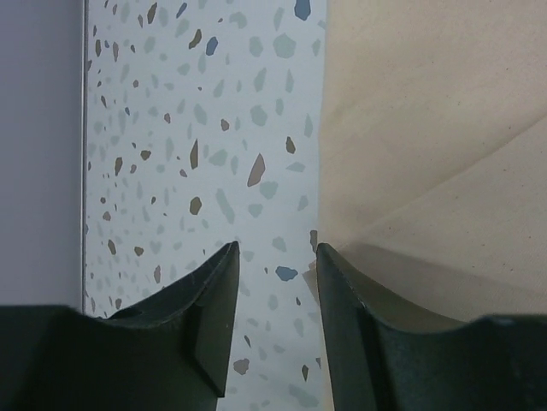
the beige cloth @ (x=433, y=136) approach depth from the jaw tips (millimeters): 57
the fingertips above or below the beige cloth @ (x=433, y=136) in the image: below
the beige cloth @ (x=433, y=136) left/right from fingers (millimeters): right by 80
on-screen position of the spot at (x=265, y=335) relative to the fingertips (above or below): below
